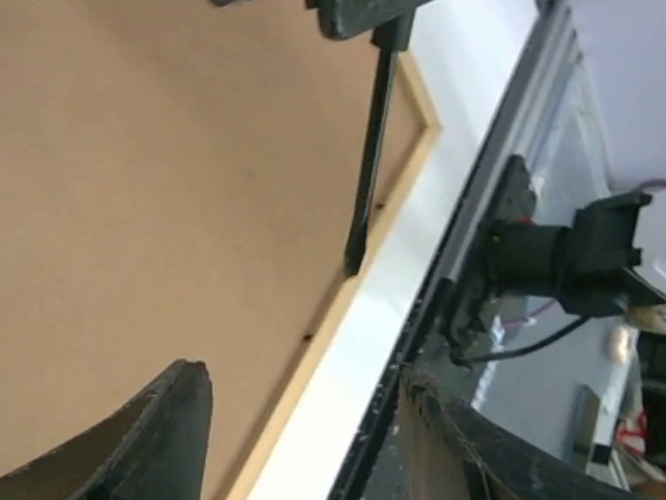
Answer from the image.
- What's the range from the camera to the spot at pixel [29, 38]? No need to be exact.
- 25 centimeters
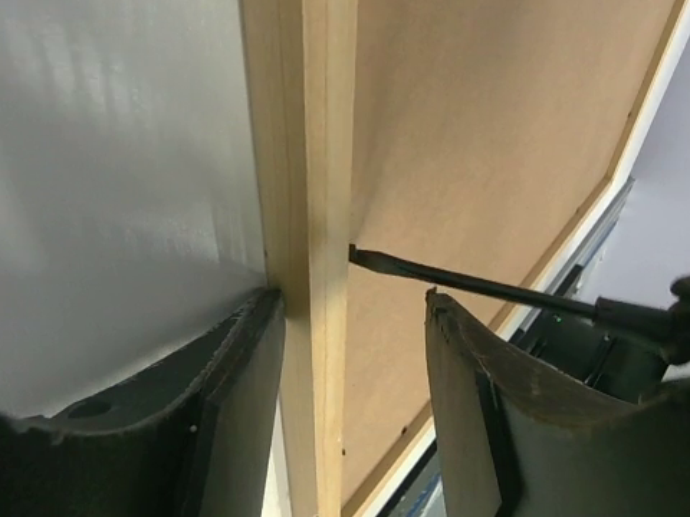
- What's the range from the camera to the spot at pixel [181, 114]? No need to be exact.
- 10 centimeters
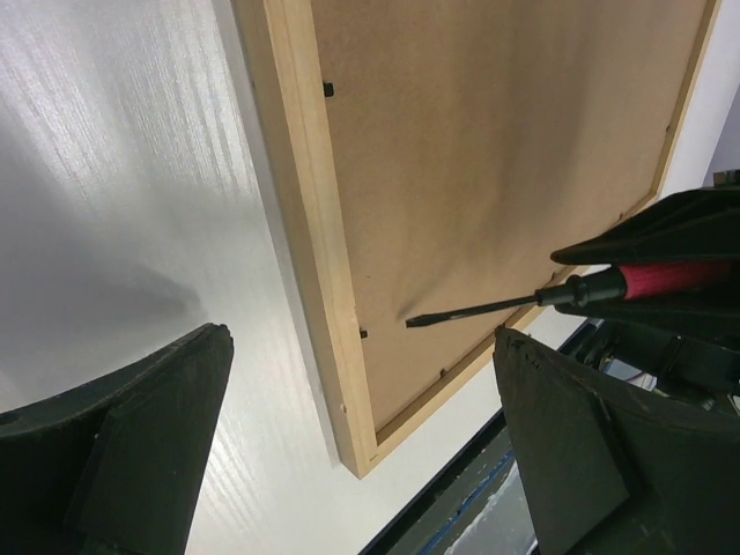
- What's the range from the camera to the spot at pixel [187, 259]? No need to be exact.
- 14 centimeters
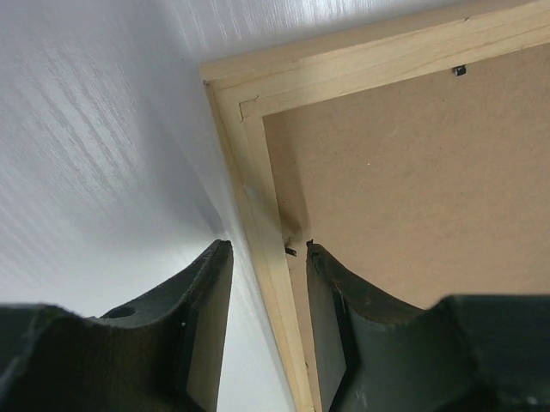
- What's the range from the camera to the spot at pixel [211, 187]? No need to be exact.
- 13 centimeters
